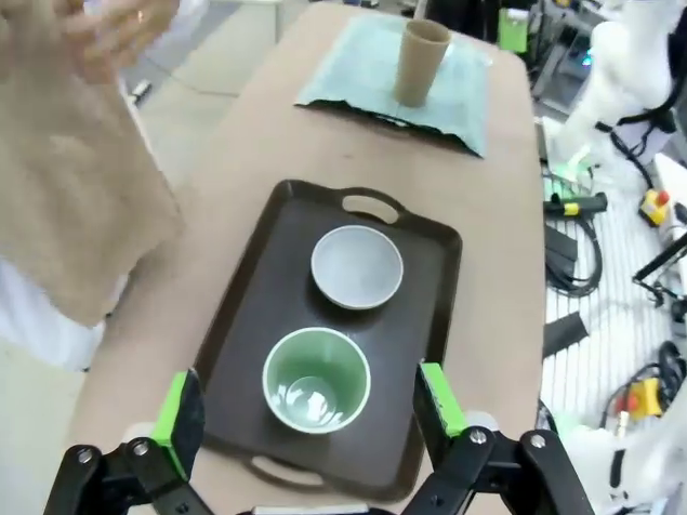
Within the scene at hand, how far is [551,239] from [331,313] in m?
0.559

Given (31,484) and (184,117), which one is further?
(184,117)

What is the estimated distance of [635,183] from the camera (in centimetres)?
95.6

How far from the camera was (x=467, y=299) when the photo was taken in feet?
1.785

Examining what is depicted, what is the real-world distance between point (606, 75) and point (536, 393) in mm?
755

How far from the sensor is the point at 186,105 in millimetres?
1986

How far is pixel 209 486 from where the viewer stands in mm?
384

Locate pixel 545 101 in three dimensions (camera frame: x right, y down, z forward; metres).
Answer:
(1.411, -1.093, 2.341)

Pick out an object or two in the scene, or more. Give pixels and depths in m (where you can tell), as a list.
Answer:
- brown cup (423, 60): 0.606 m
- white bowl (357, 265): 0.526 m
- tan mat (74, 193)
- grey-green mat (377, 63): 0.781 m
- dark tray (258, 311): 0.496 m
- pale green cup (317, 379): 0.454 m

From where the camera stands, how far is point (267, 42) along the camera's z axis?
2.346m

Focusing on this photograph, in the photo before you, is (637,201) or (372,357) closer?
(372,357)

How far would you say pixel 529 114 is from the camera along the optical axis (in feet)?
2.570

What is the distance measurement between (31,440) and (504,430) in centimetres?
163.3

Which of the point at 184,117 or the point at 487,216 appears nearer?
the point at 487,216

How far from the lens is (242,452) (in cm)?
41.0

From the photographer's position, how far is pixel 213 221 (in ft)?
1.825

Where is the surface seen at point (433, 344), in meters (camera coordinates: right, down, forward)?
(0.118, 0.113, 0.496)

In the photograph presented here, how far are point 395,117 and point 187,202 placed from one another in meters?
0.381
